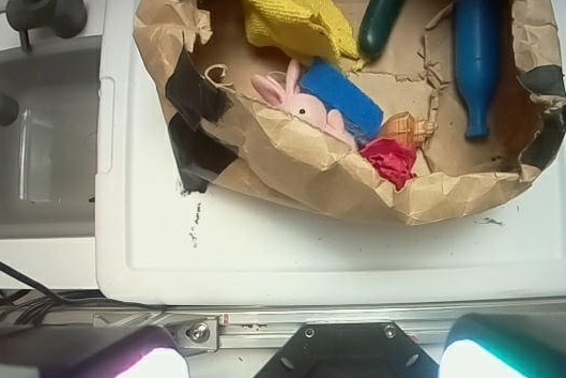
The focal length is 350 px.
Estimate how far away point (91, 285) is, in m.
0.28
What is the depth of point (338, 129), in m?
0.25
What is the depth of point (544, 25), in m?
0.18
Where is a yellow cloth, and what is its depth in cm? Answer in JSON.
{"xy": [292, 9], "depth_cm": 21.9}
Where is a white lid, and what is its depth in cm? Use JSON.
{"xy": [331, 251], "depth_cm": 27.0}
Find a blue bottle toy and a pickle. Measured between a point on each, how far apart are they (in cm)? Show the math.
Blue bottle toy: at (476, 50), depth ≈ 25.9 cm
Pickle: at (382, 13), depth ≈ 27.4 cm
Difference across the image ≈ 7.8 cm
Depth difference = 27.4 − 25.9 = 1.5 cm
Straight-line distance = √(difference across the image² + depth difference²) = √(7.8² + 1.5²) = 7.9 cm
